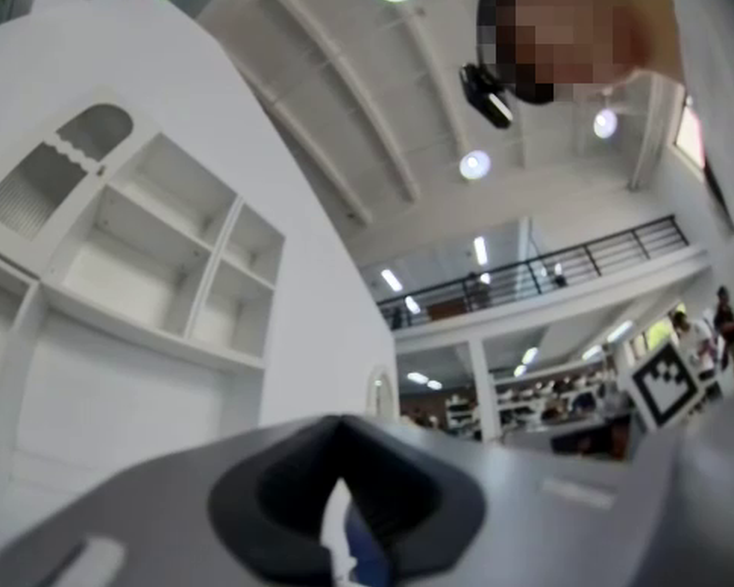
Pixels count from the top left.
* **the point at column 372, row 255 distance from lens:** 5.9 m
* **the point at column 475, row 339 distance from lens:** 4.0 m
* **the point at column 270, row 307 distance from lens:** 0.8 m
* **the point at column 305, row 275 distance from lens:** 1.5 m
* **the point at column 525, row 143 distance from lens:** 4.4 m
